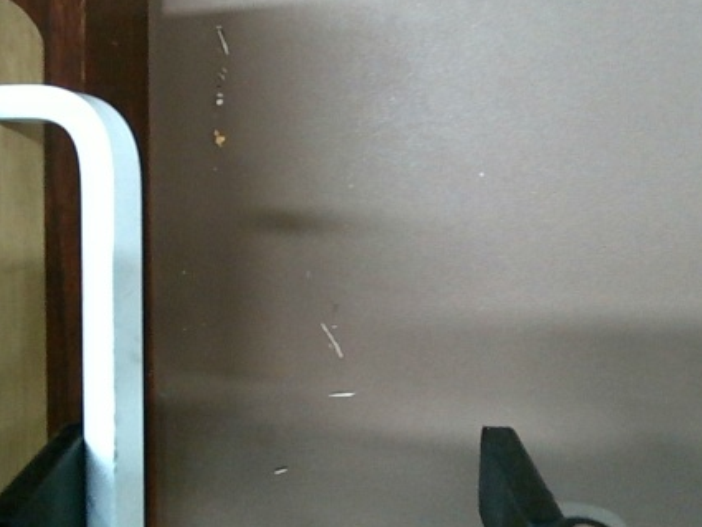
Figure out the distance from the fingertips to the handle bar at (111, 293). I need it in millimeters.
64 millimeters

